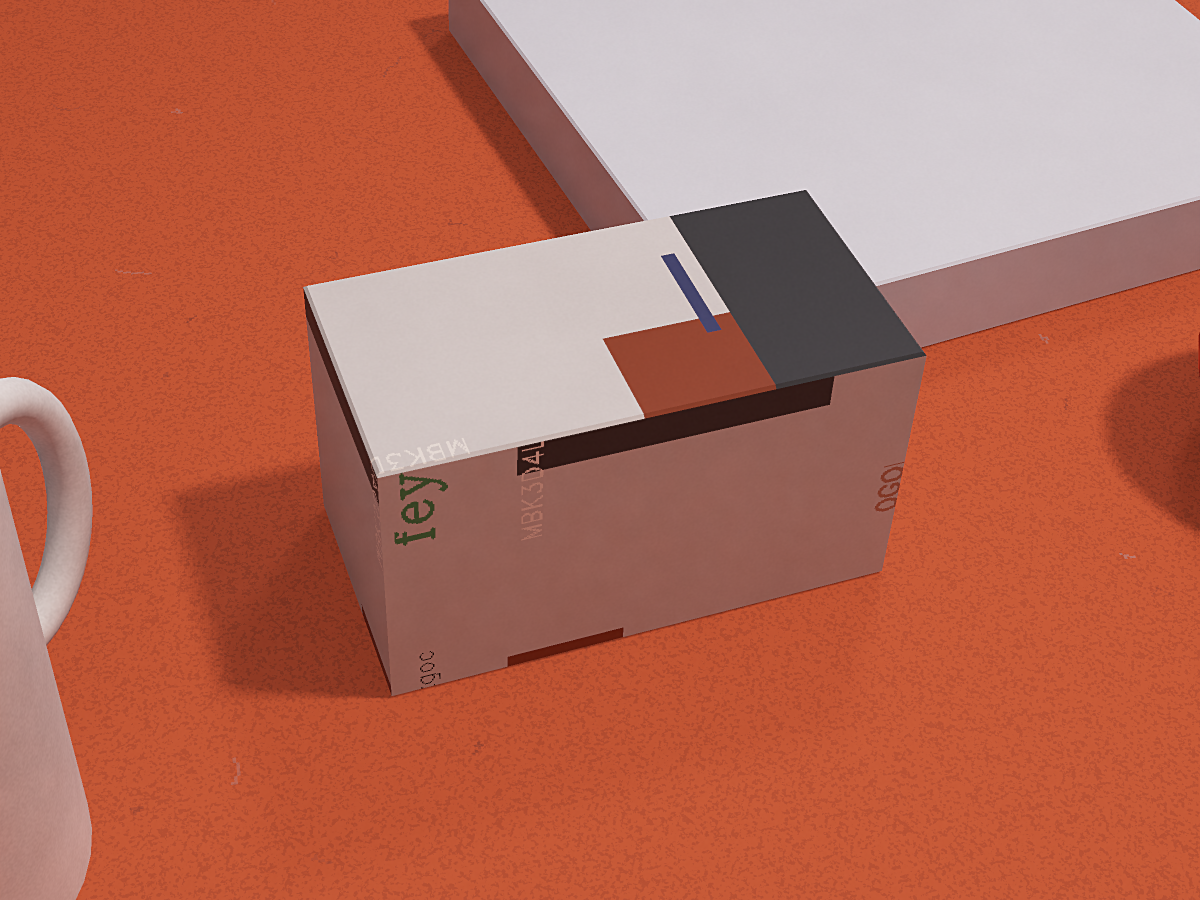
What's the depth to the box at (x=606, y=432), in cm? 41.9 centimetres
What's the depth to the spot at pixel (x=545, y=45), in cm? 61.3 centimetres
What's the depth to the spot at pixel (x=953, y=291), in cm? 54.6 centimetres
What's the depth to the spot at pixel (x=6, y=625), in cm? 35.3 centimetres
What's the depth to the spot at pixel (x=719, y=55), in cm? 61.2 centimetres
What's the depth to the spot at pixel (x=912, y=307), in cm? 54.3 centimetres
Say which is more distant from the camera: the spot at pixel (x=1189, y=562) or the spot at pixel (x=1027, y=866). the spot at pixel (x=1189, y=562)
